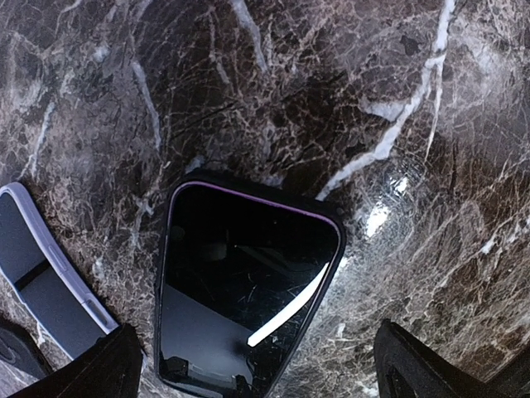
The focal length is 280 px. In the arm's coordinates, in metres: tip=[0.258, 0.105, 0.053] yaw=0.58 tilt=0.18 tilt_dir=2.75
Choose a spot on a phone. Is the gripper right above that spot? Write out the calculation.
Phone: at (251, 253)
Going straight down, the gripper lands at: (265, 296)
Offset right in the image ≈ -0.006 m
Offset up in the image ≈ 0.022 m
Image right, in the arm's axes = (cos(yaw), sin(yaw)) = (cos(0.58), sin(0.58)) = (0.836, 0.548)
Image up, in the arm's axes = (-sin(yaw), cos(yaw)) = (-0.548, 0.836)
Move = offset right * image right + offset up * image up = -0.006 * (0.836, 0.548) + 0.022 * (-0.548, 0.836) = (-0.017, 0.015) m
New position = tip + move = (0.258, 0.105) + (-0.017, 0.015) = (0.241, 0.120) m
Distance to move = sqrt((-0.017)^2 + 0.015^2) = 0.023 m
Lined up (within 0.02 m)? 0.023 >= 0.02, so no
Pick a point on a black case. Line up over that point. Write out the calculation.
Black case: at (224, 180)
Going straight down, the gripper lands at: (265, 296)
Offset right in the image ≈ -0.016 m
Offset up in the image ≈ 0.051 m
Image right, in the arm's axes = (cos(yaw), sin(yaw)) = (cos(0.58), sin(0.58)) = (0.836, 0.548)
Image up, in the arm's axes = (-sin(yaw), cos(yaw)) = (-0.548, 0.836)
Move = offset right * image right + offset up * image up = -0.016 * (0.836, 0.548) + 0.051 * (-0.548, 0.836) = (-0.041, 0.034) m
New position = tip + move = (0.258, 0.105) + (-0.041, 0.034) = (0.217, 0.139) m
Distance to move = sqrt((-0.041)^2 + 0.034^2) = 0.053 m
Lined up before the move (within 0.02 m)? 0.053 >= 0.02, so no
